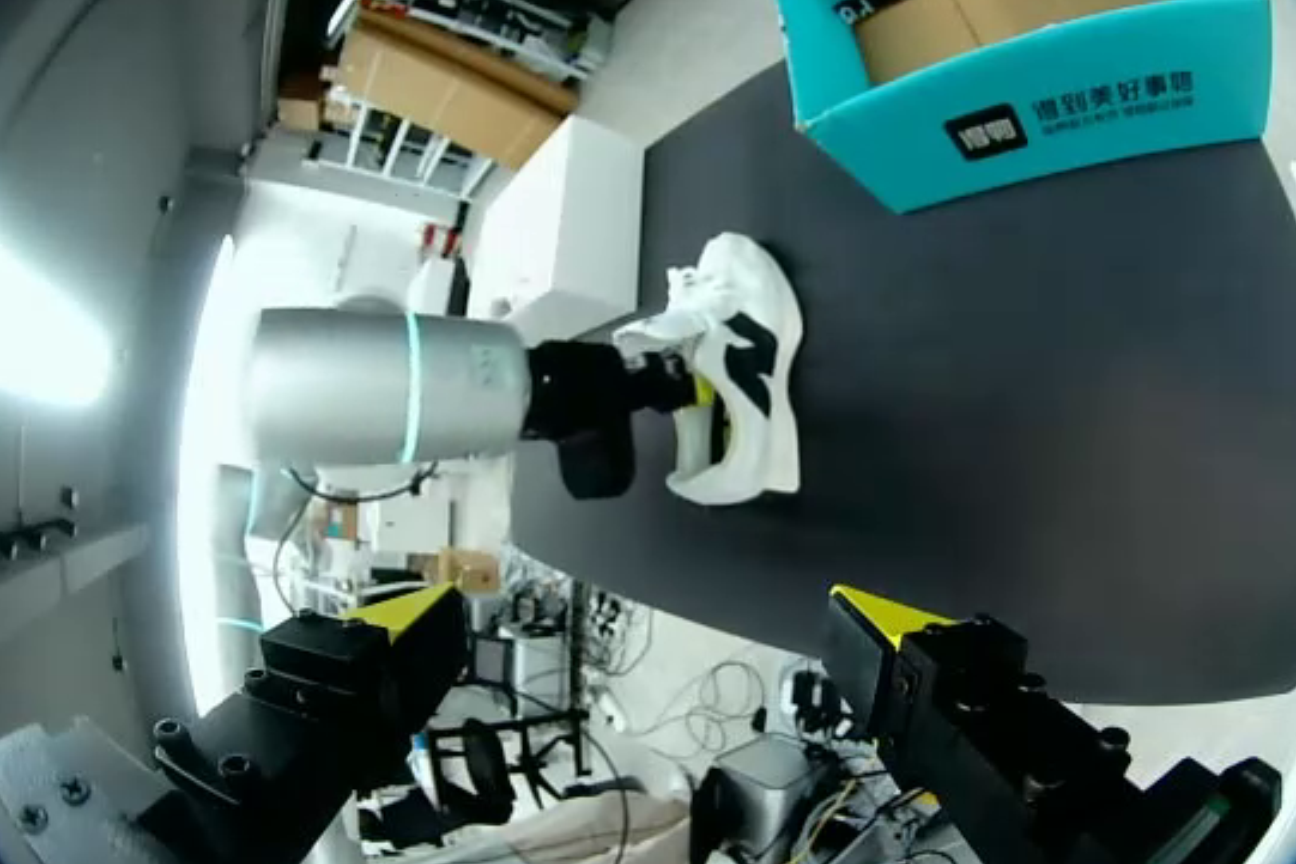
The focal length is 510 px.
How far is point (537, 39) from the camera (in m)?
2.776
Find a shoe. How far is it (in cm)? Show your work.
Position in the image: (731, 319)
Opposite edges: (685, 268), (770, 490)
Span in pixels = √((770 - 685)² + (490 - 268)²) = 238 px
Real span ≈ 24.0 cm
Depth = focal length · real span / span in pixels = 510 · 24.0 / 238 = 51.4 cm
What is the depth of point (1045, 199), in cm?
28.8
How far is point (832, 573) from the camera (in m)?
0.423
